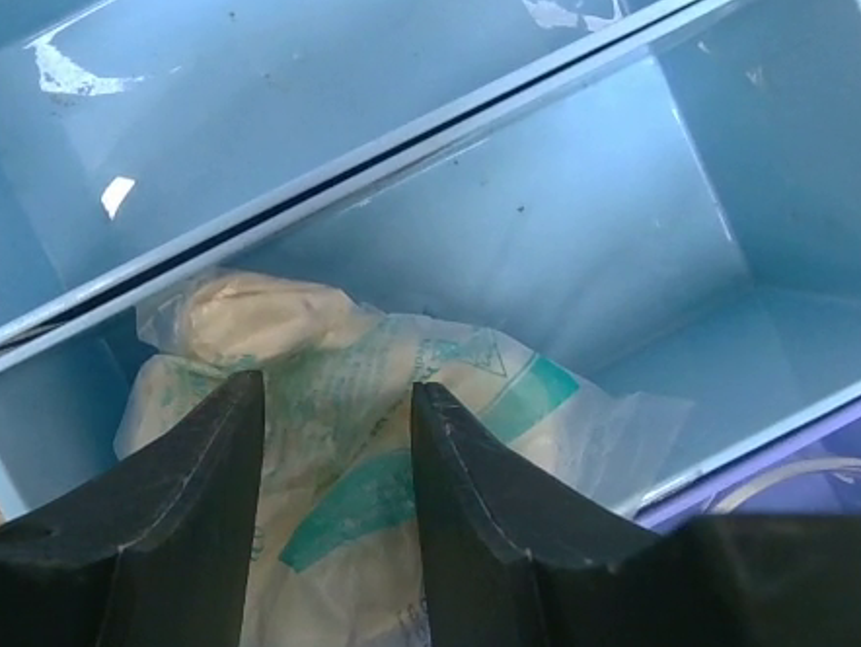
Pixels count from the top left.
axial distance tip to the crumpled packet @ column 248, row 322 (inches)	0.3
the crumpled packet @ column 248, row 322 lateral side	left
